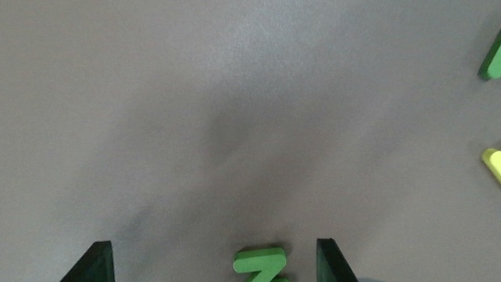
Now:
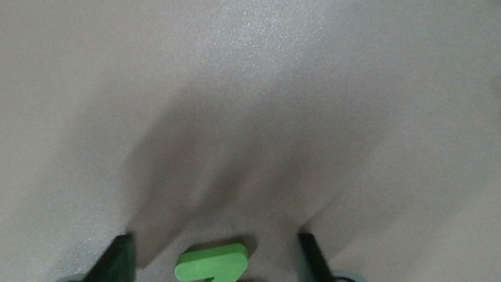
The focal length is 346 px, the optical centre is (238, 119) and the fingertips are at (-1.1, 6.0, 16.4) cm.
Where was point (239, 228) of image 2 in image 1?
[280, 236]
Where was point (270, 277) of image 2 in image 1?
[300, 272]
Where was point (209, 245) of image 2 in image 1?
[258, 246]
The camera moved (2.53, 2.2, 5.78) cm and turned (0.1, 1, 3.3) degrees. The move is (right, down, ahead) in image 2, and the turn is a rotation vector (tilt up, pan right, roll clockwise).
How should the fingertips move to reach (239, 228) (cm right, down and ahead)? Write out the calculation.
Match in image 1: (280, 236)
Lens distortion: small
With the camera's turn undone = (280, 236) rotated by (-0.1, -1, -3.3) degrees = (281, 234)
Parallax in x = 281 - 239 = 42 px
Pixels from centre = 281 - 238 = 43 px
Depth = (focal length * move right - pixels from centre * move ahead) / parallax = (346 * 2.53 - 43 * 5.78) / 42 = (875.38 - 248.54) / 42 = 626.84 / 42 = 14.9 cm
Right of the camera = (x - centre x) * depth / focal length = (239 - 238) * 14.9 / 346 = 0.0 cm
Down from the camera = (y - centre y) * depth / focal length = (228 - 119) * 14.9 / 346 = 4.7 cm
From the fingertips = (right, down, depth) - fingertips = (0.0, 4.7, 14.9) - (-1.1, 6.0, 16.4) = (1.1, -1.3, -1.5) cm
Between the fingers? maybe
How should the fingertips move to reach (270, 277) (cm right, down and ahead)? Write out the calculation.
Match in image 1: (300, 272)
Lens distortion: small
With the camera's turn undone = (300, 272) rotated by (-0.1, -1, -3.3) degrees = (303, 269)
Parallax in x = 303 - 270 = 33 px
Pixels from centre = 303 - 238 = 65 px
Depth = (focal length * move right - pixels from centre * move ahead) / parallax = (346 * 2.53 - 65 * 5.78) / 33 = (875.38 - 375.7) / 33 = 499.68 / 33 = 15.1 cm
Right of the camera = (x - centre x) * depth / focal length = (270 - 238) * 15.1 / 346 = 1.4 cm
Down from the camera = (y - centre y) * depth / focal length = (277 - 119) * 15.1 / 346 = 6.9 cm
From the fingertips = (right, down, depth) - fingertips = (1.4, 6.9, 15.1) - (-1.1, 6.0, 16.4) = (2.5, 0.9, -1.3) cm
Between the fingers? maybe
